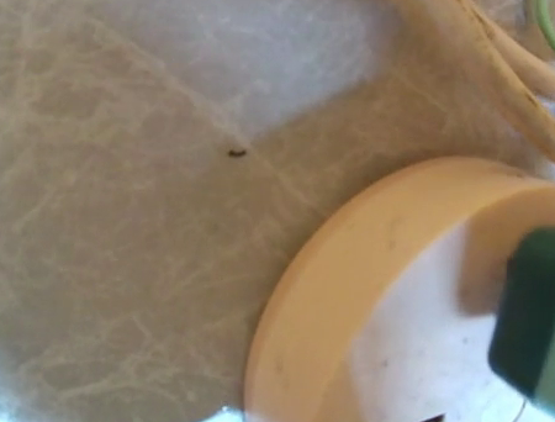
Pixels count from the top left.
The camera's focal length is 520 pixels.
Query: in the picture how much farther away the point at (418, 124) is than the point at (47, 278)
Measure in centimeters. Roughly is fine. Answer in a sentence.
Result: My estimate is 2 cm.
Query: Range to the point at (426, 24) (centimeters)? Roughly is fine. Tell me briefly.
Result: Around 10 cm.
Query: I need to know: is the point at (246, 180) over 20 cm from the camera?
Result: No.
